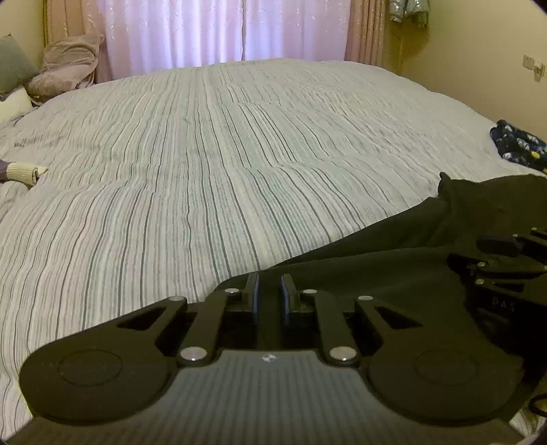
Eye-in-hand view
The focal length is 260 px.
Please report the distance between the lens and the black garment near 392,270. Approximately 17 centimeters
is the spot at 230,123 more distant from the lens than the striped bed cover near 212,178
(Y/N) Y
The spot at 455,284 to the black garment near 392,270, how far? Approximately 6 centimeters
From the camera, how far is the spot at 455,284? Approximately 17 centimeters
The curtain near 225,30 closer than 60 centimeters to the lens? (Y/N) N
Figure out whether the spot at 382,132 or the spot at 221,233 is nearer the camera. The spot at 221,233
